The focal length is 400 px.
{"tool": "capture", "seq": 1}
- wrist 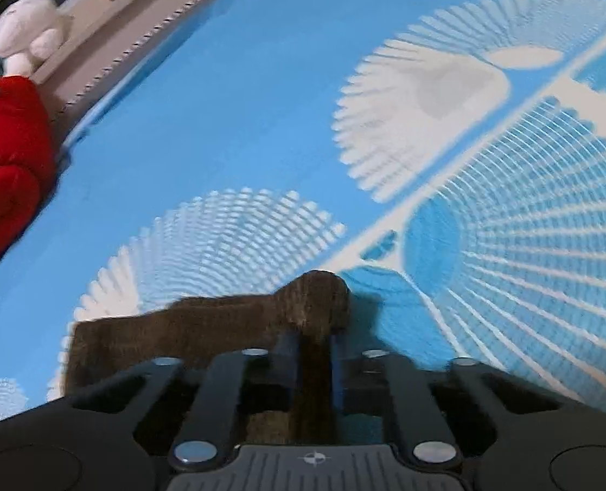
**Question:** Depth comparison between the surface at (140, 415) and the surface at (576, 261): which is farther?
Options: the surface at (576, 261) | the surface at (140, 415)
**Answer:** the surface at (576, 261)

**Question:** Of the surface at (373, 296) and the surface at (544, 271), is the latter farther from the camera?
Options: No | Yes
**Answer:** No

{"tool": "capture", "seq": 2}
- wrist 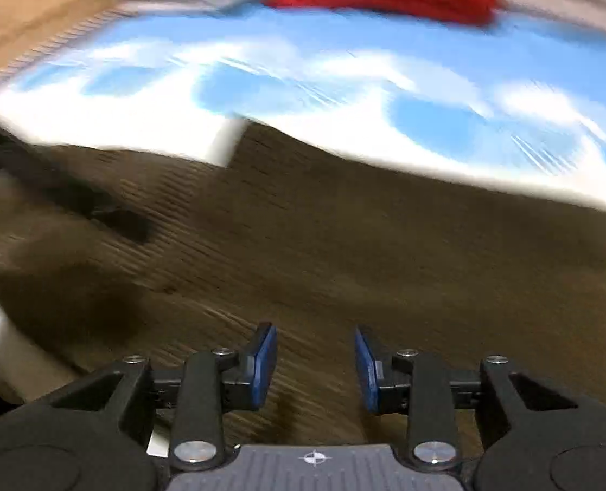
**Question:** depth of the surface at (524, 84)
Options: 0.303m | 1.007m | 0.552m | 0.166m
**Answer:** 0.552m

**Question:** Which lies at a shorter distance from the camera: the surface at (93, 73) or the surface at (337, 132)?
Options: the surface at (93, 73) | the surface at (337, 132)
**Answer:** the surface at (337, 132)

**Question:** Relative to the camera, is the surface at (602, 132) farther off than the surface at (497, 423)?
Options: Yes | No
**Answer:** Yes

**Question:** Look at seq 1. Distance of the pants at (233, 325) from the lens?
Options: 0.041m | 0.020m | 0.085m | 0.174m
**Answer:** 0.174m

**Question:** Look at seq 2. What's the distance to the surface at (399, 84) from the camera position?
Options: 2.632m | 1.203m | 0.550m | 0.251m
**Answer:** 0.550m

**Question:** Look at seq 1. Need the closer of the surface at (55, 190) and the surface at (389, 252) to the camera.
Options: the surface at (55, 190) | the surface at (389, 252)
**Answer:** the surface at (389, 252)

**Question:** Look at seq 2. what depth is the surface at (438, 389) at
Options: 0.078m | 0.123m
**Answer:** 0.078m

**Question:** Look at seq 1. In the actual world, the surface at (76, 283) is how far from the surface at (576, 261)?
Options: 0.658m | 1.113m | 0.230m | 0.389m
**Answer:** 0.389m

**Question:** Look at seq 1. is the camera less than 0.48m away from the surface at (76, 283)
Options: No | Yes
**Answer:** Yes

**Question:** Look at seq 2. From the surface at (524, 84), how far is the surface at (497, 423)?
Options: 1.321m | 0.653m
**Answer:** 0.653m

